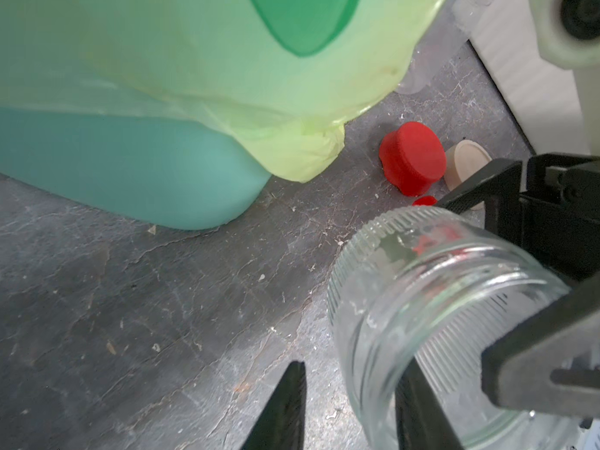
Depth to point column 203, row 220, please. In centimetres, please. 18.7 centimetres
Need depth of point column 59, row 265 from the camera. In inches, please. 7.3 inches
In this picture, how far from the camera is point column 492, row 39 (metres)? 0.405 metres
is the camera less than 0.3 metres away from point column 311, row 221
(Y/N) Y
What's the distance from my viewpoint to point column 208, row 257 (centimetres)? 21.2 centimetres
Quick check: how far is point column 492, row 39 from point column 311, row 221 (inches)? 16.9 inches
